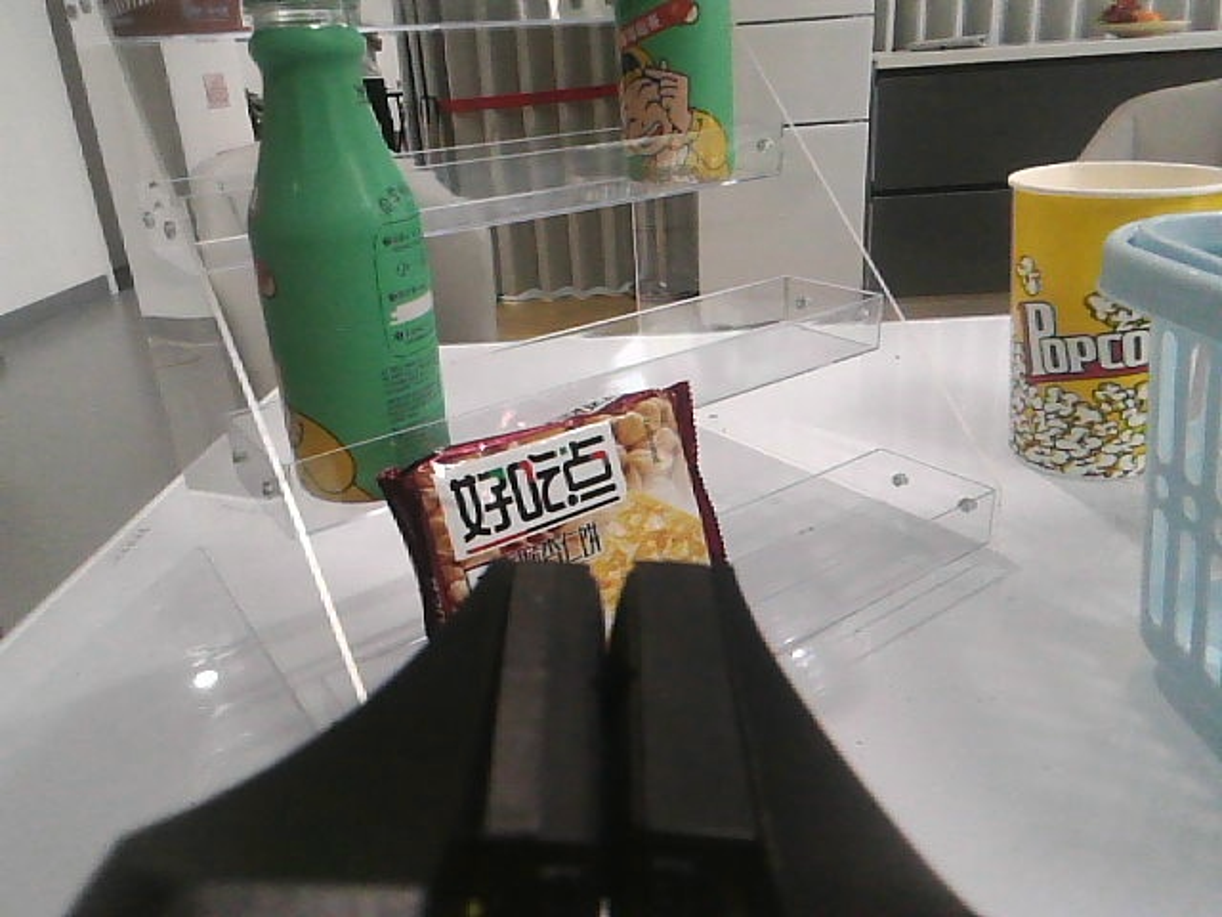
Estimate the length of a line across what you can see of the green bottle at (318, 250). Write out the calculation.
True span ≈ 6.3 cm
Endpoints: (256, 261), (421, 232)
Span in the image = sqrt((421 - 256)^2 + (261 - 232)^2) = 168 px
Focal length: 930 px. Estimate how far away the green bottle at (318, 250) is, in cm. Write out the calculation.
Depth = focal length * true span / span in the image = 930 * 6.3 / 168 = 34.9 cm
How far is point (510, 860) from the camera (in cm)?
7.1
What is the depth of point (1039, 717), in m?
0.39
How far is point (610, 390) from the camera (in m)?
0.42
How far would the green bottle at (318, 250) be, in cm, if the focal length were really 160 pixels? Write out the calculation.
Depth = focal length * true span / span in the image = 160 * 6.3 / 168 = 6.0 cm
